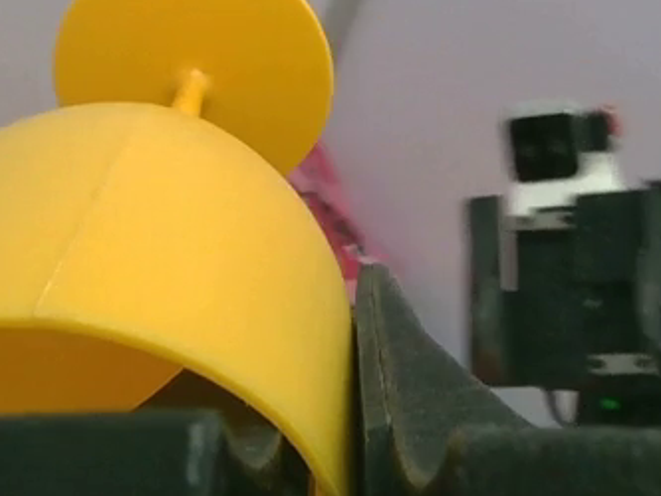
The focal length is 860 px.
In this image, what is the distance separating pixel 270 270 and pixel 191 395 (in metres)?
0.025

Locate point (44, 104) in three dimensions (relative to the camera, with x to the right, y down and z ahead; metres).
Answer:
(-0.293, -0.148, 0.873)

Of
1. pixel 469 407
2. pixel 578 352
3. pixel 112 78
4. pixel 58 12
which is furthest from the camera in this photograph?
pixel 58 12

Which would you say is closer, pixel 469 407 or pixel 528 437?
pixel 528 437

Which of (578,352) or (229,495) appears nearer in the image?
(229,495)

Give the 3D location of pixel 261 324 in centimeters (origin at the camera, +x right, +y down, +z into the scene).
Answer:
(-0.8, 0.8, 9.7)

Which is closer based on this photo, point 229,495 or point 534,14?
point 229,495

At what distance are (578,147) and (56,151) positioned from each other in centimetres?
38.8

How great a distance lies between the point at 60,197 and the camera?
10.0 cm

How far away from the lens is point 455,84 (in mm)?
1019

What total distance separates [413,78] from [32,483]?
3.451ft

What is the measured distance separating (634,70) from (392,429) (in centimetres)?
87.3

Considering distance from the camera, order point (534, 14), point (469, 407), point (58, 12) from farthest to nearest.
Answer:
point (534, 14) → point (58, 12) → point (469, 407)

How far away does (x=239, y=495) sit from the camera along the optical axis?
0.046 metres

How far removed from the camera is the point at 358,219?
3.821 ft

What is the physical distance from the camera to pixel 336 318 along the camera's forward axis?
0.116 meters

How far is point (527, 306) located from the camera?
44.5 cm

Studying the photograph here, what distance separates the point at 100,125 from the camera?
0.392 feet

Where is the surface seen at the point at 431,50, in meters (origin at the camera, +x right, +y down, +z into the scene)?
(0.124, -0.242, 1.029)

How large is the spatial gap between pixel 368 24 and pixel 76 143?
39.89 inches

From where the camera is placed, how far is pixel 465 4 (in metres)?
0.983

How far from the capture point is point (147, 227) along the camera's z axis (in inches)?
3.88

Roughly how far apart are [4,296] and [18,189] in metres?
0.023
